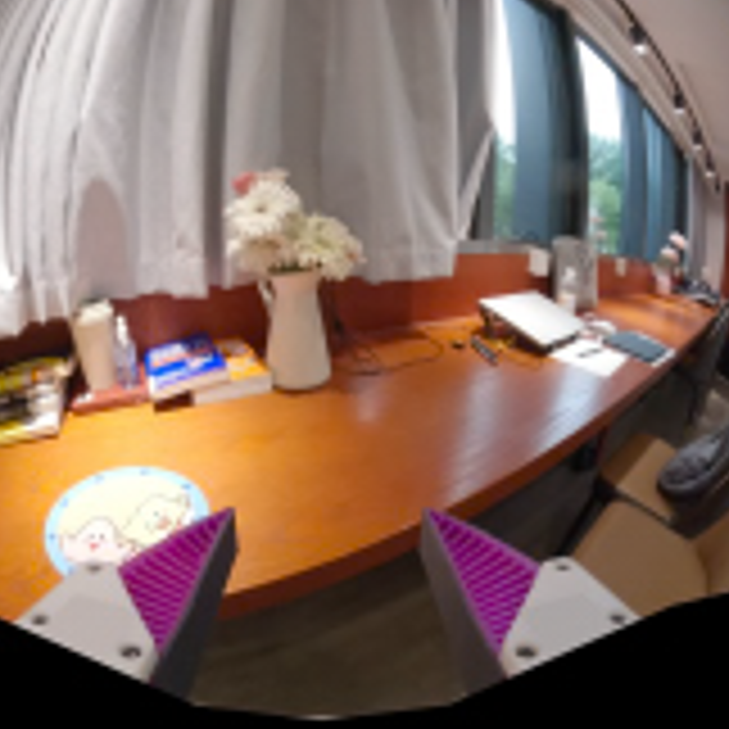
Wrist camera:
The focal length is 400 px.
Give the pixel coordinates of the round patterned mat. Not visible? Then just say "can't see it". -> x=124, y=518
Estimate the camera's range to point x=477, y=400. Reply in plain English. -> It's about 71.7 centimetres away.
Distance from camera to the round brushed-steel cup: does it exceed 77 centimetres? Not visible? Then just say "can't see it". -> can't see it
